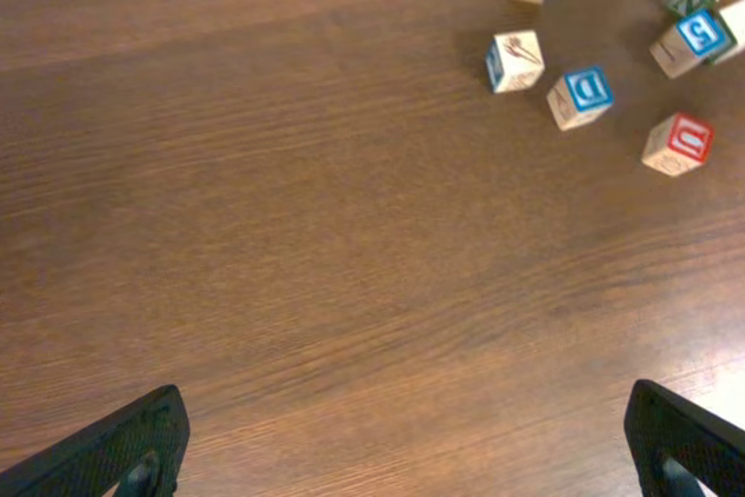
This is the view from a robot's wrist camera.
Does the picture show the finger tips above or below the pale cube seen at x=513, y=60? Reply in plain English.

In the picture, the finger tips are below the pale cube seen at x=513, y=60.

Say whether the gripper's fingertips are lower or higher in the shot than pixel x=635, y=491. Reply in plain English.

In the shot, the gripper's fingertips appear higher than pixel x=635, y=491.

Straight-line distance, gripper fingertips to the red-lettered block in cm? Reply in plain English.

Close to 31.5 centimeters.

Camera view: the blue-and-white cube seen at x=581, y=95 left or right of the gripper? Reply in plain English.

Right, that's it.

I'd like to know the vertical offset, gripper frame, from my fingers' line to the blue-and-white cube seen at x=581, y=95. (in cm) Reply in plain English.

Moving 3.1 centimeters up aligns it.

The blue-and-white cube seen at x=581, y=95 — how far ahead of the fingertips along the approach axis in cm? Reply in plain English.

26.0 centimeters forward.

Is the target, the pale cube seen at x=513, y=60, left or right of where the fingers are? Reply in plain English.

Looks like right.

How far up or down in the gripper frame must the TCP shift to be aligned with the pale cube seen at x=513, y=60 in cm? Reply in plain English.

Around 5.4 centimeters up, I think.

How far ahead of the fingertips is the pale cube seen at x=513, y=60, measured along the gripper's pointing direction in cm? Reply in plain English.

About 27.2 centimeters.

